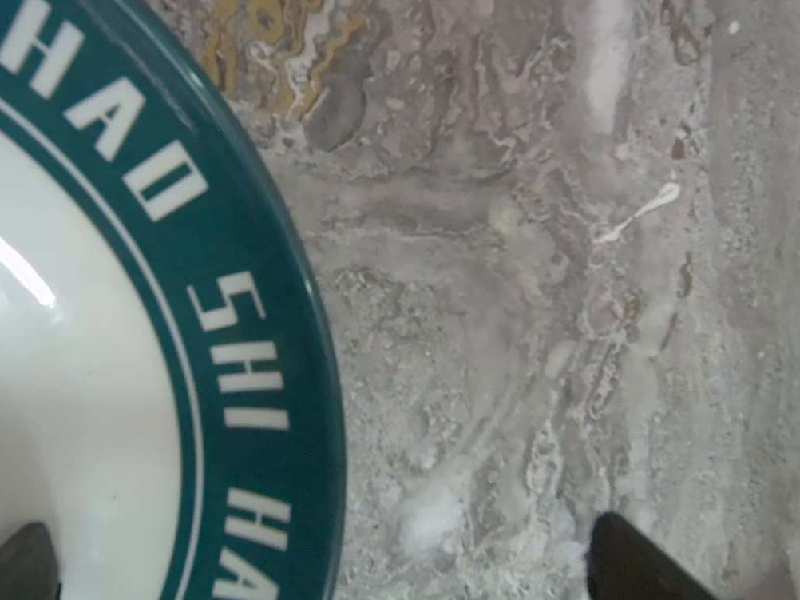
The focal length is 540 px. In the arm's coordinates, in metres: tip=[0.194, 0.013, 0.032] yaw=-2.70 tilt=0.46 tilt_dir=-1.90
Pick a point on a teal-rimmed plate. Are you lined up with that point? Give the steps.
Teal-rimmed plate: pixel (251, 244)
Where the gripper would land: (298, 515)
Error right in the image ≈ -0.008 m
Error up in the image ≈ 0.050 m
Image right, in the arm's axes = (cos(yaw), sin(yaw)) = (cos(-2.70), sin(-2.70)) = (-0.904, -0.427)
Image up, in the arm's axes = (-sin(yaw), cos(yaw)) = (0.427, -0.904)
Move = error right × image right + error up × image up = -0.008 × (-0.904, -0.427) + 0.050 × (0.427, -0.904) = (0.029, -0.042) m
Goal = tip + move = (0.194, 0.013) + (0.029, -0.042) = (0.223, -0.029) m
Length of the move = √(0.029² + (-0.042)²) = 0.051 m
Lined up (within 0.02 m)? 0.051 ≥ 0.02, so no
